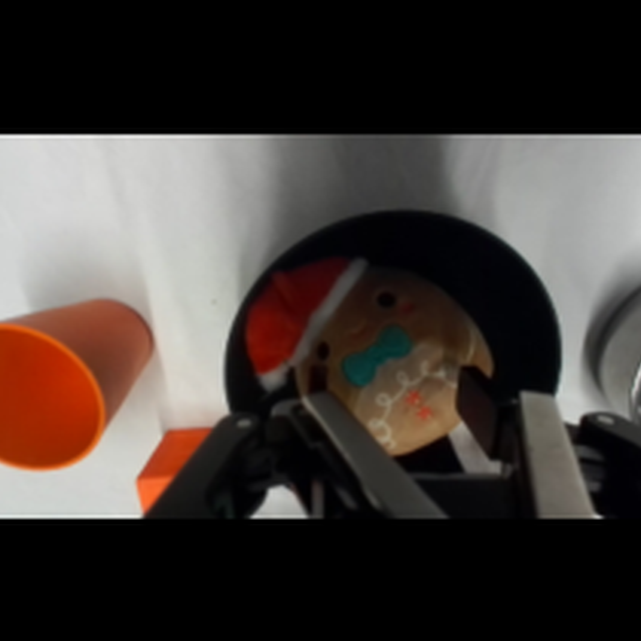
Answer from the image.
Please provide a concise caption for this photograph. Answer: A robotic gripper reaches towards a festive plush toy in a black bowl.
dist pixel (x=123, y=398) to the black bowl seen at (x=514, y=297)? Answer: Roughly 21.8cm.
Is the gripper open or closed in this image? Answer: The gripper is open.
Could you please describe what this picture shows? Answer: The picture shows a gripper over a black bowl holding a brown plush toy with a red and white hat and a teal bow, with an orange cup, an orange block and a partly visible metallic object nearby on a white surface.
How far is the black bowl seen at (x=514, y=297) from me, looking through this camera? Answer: The camera is 19.2cm from the black bowl seen at (x=514, y=297).
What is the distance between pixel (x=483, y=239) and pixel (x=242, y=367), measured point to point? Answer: 13.6cm or so.
